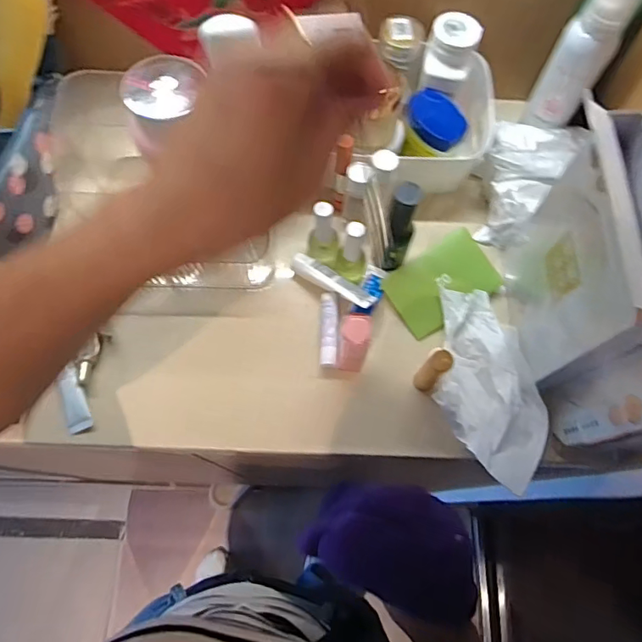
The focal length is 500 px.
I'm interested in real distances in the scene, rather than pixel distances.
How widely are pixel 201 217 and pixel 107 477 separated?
1360 millimetres

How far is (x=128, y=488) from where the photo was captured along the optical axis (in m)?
1.347

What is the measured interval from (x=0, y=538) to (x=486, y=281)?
132.4 cm

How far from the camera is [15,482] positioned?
1.304 metres

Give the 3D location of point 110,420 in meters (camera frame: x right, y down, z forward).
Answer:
(-0.184, 0.087, 0.437)

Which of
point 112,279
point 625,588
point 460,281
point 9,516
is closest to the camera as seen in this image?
point 112,279

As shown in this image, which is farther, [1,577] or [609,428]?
[1,577]

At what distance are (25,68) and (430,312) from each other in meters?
0.415

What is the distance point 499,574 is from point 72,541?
3.609 feet

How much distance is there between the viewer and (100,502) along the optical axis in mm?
1335

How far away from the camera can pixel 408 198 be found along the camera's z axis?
39.1cm

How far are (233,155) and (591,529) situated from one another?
3.236 feet

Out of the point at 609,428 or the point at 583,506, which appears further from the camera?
the point at 583,506

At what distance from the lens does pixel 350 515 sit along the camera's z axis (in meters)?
0.352

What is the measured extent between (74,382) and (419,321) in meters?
0.315

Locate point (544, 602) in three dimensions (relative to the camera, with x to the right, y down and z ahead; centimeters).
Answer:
(45.6, 57.5, 99.5)

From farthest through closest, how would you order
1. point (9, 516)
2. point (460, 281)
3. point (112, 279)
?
point (9, 516)
point (460, 281)
point (112, 279)

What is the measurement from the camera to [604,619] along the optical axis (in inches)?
32.96

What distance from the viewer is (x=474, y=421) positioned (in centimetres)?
43.1

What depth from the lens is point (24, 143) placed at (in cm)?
44.4

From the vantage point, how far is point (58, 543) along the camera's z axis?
4.121 feet

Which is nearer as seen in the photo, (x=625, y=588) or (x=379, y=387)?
(x=379, y=387)

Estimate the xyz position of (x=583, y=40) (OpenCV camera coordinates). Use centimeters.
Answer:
(21.8, -23.2, 41.4)
